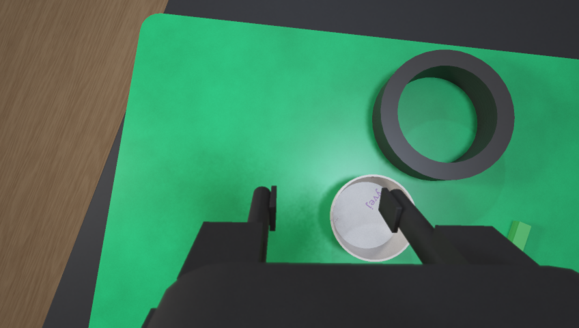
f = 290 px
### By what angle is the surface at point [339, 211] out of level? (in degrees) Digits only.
0

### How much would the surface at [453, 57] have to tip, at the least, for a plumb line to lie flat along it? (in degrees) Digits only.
90

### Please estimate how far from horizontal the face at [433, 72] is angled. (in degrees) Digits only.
90

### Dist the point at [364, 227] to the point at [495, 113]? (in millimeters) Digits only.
133

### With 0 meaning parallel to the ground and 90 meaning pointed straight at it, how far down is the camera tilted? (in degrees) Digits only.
85

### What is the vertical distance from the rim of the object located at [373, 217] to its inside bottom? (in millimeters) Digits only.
23

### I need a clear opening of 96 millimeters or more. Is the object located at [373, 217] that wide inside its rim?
No.

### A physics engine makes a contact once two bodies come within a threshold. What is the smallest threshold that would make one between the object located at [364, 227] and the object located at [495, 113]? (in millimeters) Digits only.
16

